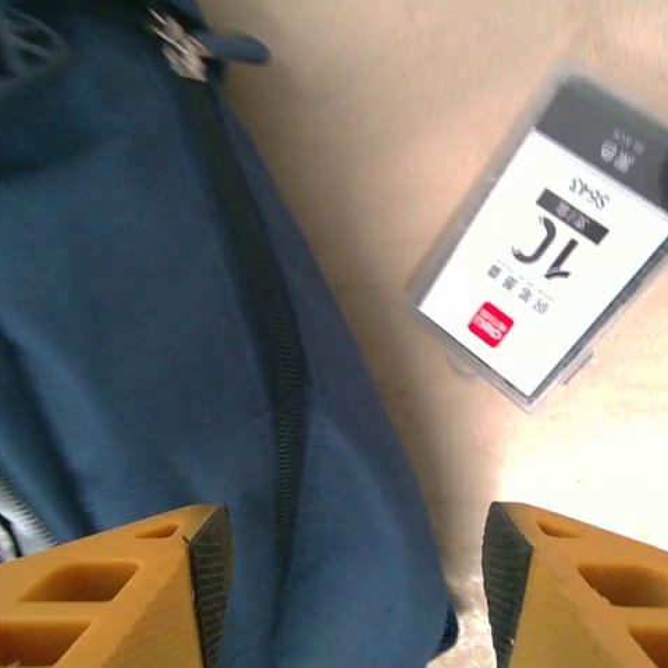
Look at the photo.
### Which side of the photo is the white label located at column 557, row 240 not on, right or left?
Left

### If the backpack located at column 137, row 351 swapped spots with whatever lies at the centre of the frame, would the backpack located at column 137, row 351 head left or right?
Right

